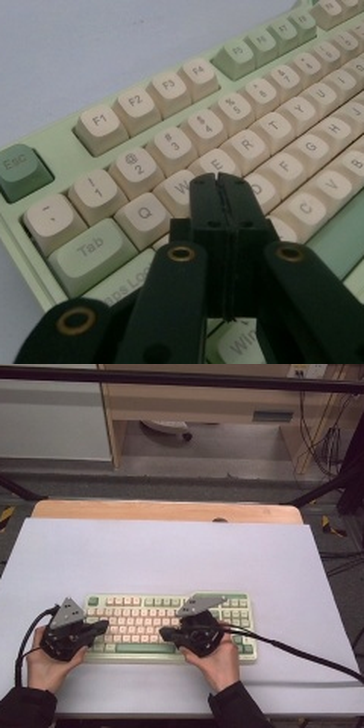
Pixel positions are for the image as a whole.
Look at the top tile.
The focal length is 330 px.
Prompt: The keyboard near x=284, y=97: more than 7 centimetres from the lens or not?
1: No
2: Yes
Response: 2: Yes

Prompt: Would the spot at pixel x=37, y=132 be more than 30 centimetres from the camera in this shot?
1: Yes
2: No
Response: 2: No

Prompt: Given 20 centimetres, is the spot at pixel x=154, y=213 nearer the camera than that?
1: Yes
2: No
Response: 1: Yes

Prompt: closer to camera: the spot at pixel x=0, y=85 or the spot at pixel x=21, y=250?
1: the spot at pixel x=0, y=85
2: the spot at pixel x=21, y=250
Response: 2: the spot at pixel x=21, y=250

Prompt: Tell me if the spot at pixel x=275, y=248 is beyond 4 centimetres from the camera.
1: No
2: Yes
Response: 2: Yes

